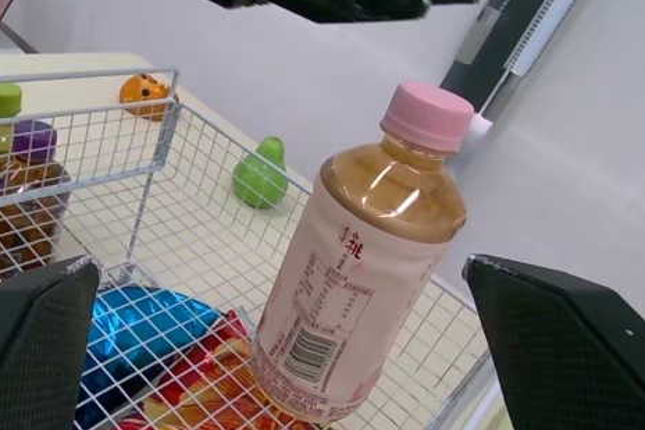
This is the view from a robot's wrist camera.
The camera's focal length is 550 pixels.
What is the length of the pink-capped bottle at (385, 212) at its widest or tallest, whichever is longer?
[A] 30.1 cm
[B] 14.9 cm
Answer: [B] 14.9 cm
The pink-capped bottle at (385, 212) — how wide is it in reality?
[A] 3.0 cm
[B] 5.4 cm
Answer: [B] 5.4 cm
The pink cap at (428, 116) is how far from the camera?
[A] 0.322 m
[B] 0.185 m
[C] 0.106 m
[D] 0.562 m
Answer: [B] 0.185 m
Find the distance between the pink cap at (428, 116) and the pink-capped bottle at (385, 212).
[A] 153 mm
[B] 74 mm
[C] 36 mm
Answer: [C] 36 mm
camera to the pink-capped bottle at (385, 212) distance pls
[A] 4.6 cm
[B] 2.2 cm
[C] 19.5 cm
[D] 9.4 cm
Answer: [C] 19.5 cm
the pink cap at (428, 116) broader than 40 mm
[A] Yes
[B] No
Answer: [B] No
